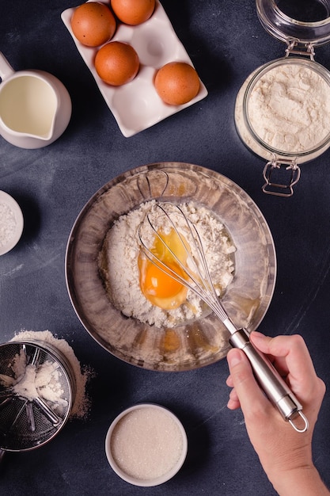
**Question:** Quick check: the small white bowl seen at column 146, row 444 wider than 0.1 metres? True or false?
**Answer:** false

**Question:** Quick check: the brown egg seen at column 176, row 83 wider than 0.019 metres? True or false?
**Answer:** true

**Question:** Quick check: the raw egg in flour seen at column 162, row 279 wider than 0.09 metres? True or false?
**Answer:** false

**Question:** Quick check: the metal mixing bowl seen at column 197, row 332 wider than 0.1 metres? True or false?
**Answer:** true

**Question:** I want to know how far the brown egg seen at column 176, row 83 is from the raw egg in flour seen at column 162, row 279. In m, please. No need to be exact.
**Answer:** about 0.20 metres

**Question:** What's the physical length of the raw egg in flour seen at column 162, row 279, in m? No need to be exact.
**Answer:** about 0.08 metres

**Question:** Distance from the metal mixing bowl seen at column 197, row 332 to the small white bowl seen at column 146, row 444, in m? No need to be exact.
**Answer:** about 0.13 metres

